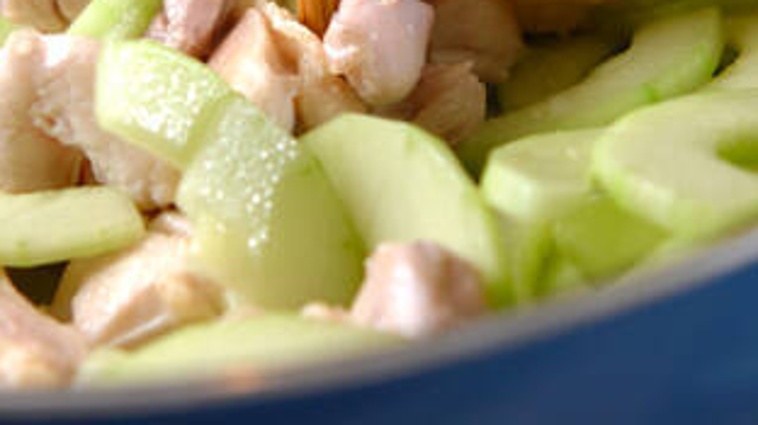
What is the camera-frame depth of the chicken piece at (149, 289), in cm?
66.7
